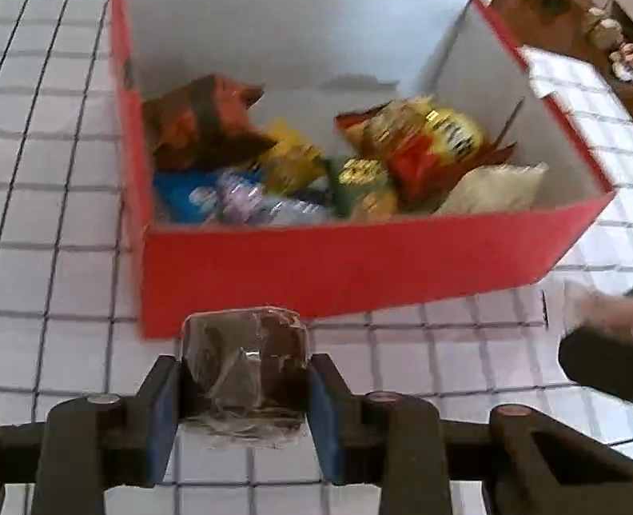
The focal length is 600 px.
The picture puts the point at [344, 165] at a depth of 15 in.
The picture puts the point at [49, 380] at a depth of 12 in.
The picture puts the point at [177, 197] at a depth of 13 in.
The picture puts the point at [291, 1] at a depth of 16 in.
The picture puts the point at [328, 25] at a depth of 17 in.
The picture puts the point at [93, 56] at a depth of 17 in.
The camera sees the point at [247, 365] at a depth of 6 in.
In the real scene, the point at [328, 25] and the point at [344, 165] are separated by 5 in, point to point.
